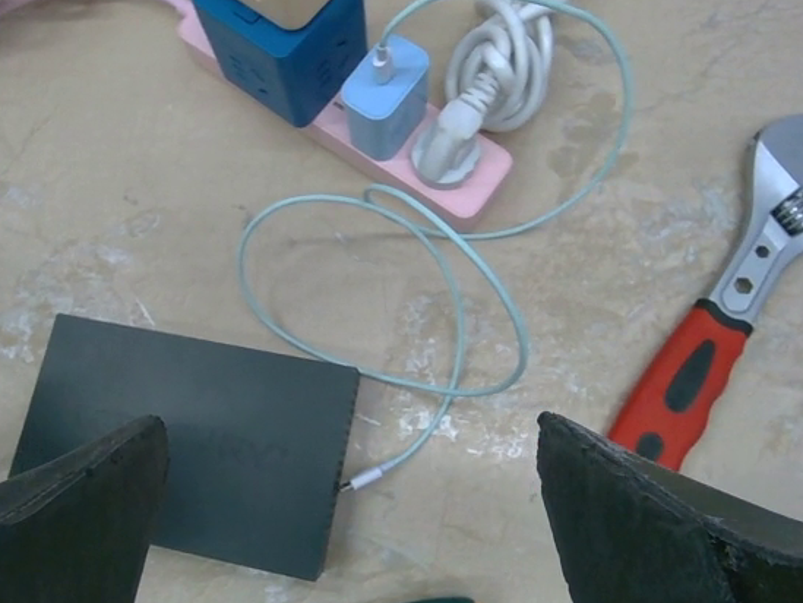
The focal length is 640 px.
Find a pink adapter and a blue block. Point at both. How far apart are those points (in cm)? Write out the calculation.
Pink adapter: pixel (457, 204), depth ≈ 31.7 cm
Blue block: pixel (386, 106), depth ≈ 28.7 cm
Offset in the image plane ≈ 5.3 cm
Depth offset = 31.7 - 28.7 = 3.0 cm
Straight-line distance = sqrt(offset in the image plane^2 + depth offset^2) = sqrt(5.3^2 + 3.0^2) = 6.1 cm
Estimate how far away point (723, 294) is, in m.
0.313
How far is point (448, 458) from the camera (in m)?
0.316
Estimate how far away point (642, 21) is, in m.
0.363
